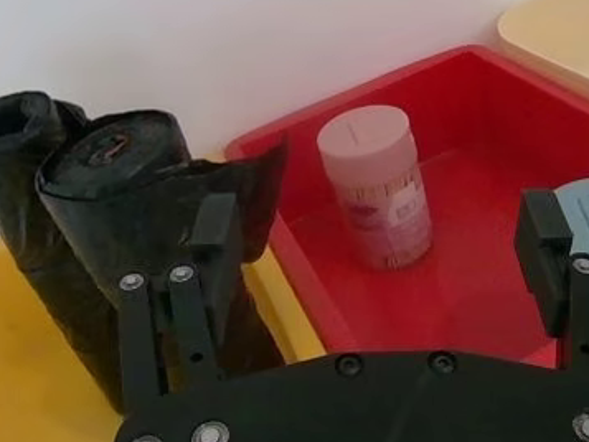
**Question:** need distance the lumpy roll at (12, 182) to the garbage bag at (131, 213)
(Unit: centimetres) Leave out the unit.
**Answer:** 8.7

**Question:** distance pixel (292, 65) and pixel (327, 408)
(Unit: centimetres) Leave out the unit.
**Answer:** 31.2

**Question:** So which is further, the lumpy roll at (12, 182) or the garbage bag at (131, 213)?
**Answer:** lumpy roll

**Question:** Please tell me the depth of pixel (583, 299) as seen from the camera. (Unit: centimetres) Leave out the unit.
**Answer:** 14.1

